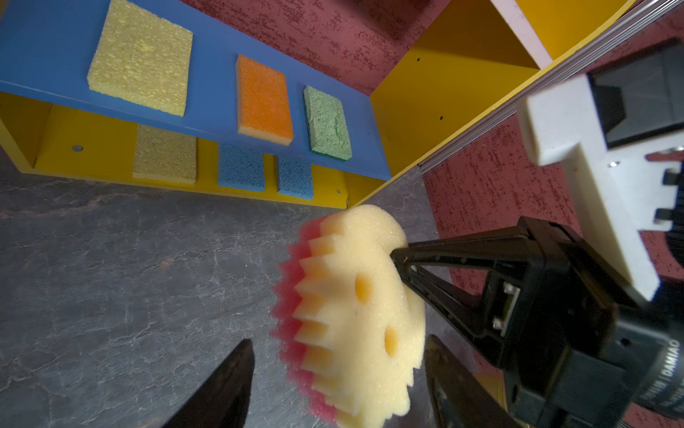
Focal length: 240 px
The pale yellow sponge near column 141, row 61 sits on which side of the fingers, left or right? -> left
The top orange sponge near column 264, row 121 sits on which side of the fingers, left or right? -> left
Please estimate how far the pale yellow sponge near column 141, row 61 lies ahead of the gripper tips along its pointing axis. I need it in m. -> 0.228 m more.
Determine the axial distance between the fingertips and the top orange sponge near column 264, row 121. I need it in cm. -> 27.0 cm ahead.
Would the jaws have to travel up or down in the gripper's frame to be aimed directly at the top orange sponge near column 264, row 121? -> It's up.
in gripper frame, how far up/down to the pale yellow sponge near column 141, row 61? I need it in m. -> The gripper should go 0.106 m up.
